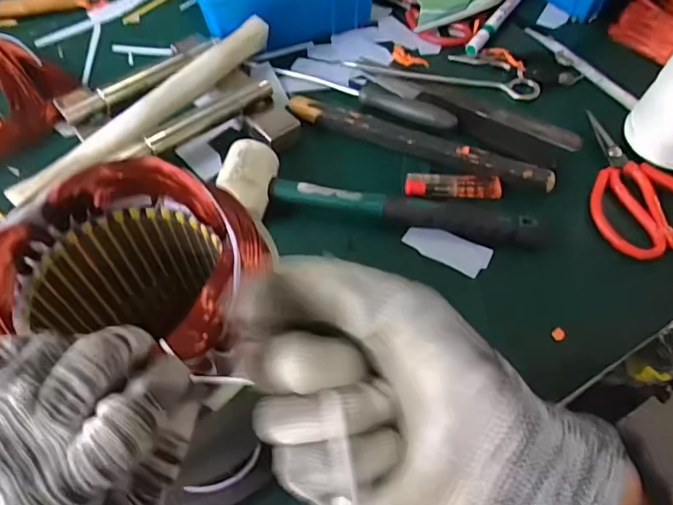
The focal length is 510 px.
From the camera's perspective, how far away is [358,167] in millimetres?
481

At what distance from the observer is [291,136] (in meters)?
0.501

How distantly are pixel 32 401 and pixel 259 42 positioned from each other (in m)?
0.455

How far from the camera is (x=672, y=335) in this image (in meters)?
0.794

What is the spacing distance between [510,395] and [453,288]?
274 millimetres

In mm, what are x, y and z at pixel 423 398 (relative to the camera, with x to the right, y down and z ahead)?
(29, 48, 167)

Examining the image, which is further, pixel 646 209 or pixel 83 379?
pixel 646 209

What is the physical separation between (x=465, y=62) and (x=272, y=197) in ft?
0.930

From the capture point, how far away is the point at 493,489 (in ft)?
0.540

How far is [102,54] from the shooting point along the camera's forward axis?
60.8 cm

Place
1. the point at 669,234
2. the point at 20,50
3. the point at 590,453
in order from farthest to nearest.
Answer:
the point at 20,50, the point at 669,234, the point at 590,453

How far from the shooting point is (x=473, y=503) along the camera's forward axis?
16.6 centimetres

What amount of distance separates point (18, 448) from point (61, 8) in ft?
2.147

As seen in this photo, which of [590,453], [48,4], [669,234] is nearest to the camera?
[590,453]

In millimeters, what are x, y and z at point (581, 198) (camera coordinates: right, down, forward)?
(220, -48, 456)

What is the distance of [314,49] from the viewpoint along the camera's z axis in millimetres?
592

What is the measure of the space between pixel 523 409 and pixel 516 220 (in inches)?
11.30

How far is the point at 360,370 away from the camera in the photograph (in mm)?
180

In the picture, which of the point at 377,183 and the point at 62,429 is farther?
the point at 377,183

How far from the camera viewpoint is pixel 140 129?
47.0cm

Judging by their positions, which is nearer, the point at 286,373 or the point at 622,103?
the point at 286,373

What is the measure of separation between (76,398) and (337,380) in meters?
0.094

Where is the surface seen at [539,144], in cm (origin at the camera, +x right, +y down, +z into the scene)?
(19.7, -10.4, 49.0)
